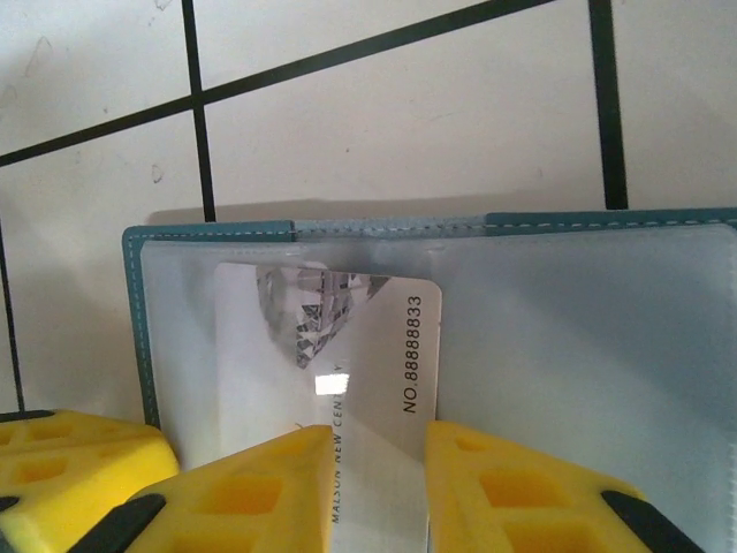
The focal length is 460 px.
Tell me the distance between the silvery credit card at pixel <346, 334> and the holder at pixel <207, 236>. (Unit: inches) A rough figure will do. 2
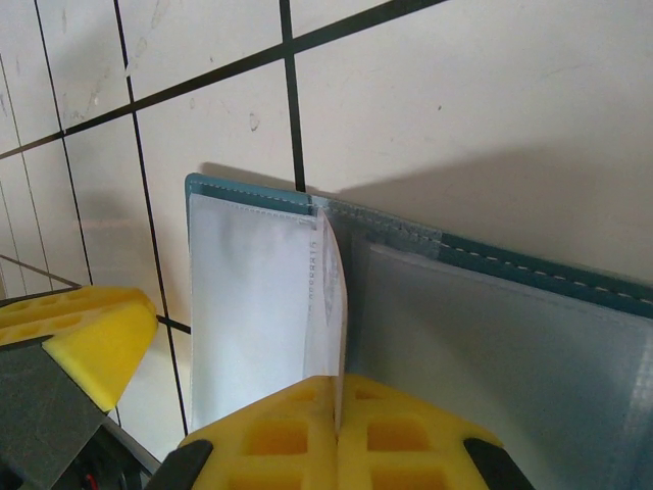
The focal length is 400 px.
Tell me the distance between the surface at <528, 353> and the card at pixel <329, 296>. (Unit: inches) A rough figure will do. 2
